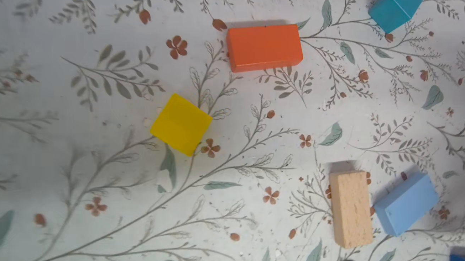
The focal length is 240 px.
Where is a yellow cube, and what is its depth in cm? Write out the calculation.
Position in the image: (181, 124)
Endpoints: (161, 112), (202, 138)
Span in the image = √((202 - 161)² + (138 - 112)²) = 49 px
True span ≈ 3.0 cm
Distance from the camera = focal length × true span / span in the image = 240 × 3.0 / 49 = 14.7 cm
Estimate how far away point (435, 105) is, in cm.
26.1
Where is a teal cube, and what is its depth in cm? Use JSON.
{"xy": [396, 3], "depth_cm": 22.0}
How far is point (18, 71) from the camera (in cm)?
16.2
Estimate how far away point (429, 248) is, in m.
0.245
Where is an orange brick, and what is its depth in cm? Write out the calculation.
Position in the image: (264, 46)
Endpoints: (228, 50), (300, 44)
Span in the image = √((300 - 228)² + (50 - 44)²) = 72 px
True span ≈ 6.1 cm
Distance from the camera = focal length × true span / span in the image = 240 × 6.1 / 72 = 20.3 cm
